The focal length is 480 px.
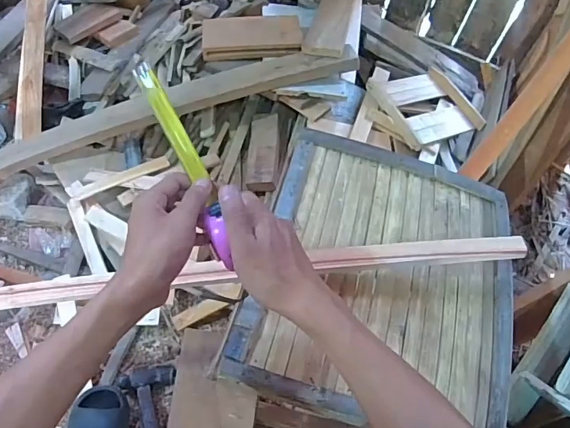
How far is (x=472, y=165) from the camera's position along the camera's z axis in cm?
87.0

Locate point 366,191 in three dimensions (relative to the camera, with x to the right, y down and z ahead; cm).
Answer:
(11.4, -3.3, 66.8)

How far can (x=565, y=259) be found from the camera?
1.174m

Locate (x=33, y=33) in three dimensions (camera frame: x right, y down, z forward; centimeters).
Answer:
(-57.8, -46.4, 99.3)

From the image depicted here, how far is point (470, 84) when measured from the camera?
122.3 centimetres

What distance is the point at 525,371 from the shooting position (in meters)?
0.732

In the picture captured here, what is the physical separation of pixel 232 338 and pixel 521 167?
913 mm

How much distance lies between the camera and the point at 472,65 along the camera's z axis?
1.276m

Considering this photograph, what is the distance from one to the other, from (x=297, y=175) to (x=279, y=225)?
10.54 inches

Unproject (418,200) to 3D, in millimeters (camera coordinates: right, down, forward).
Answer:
(191, -24, 675)

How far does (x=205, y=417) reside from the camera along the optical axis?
75.8 centimetres

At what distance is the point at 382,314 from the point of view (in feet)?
1.821

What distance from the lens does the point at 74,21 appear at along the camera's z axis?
1109mm

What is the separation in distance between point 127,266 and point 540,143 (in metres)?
1.069

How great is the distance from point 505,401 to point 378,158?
38.3cm

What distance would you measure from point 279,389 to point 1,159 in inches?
32.67

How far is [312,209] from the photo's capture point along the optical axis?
25.01 inches
